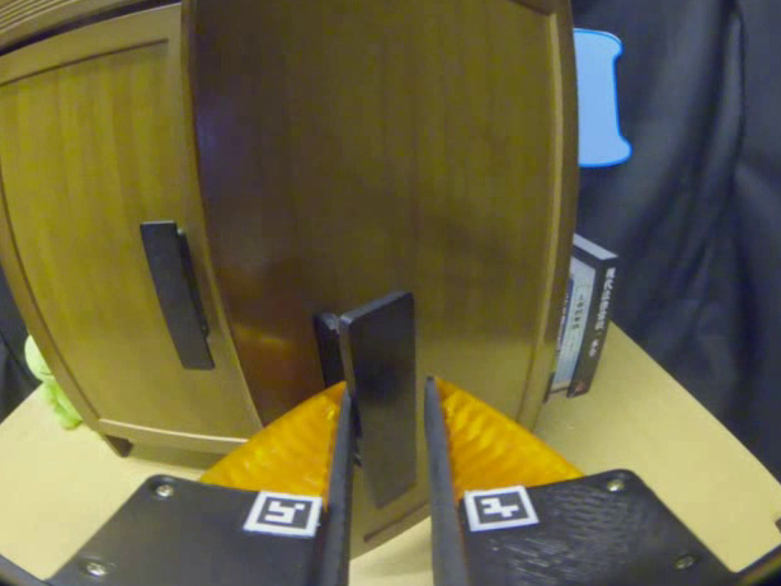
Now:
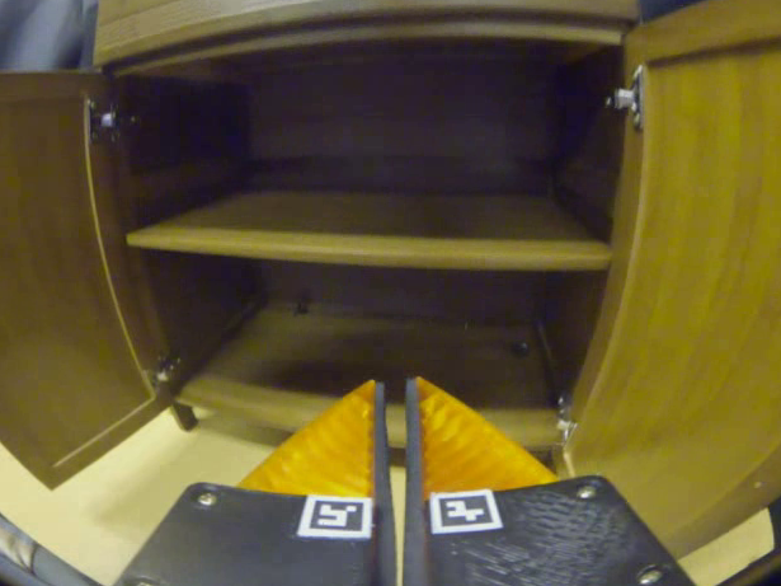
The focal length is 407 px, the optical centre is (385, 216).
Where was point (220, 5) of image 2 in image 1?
out of view
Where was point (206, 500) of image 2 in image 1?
on the gripper
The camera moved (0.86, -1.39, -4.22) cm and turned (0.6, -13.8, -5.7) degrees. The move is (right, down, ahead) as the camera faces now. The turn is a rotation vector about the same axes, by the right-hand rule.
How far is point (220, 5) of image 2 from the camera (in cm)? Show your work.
In image 1: out of view, so can't triangulate
Depth by eye ≈ 30.4 cm
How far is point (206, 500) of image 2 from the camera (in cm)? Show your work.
In image 1: it moves with the camera, so can't triangulate
Depth by eye ≈ 6.1 cm
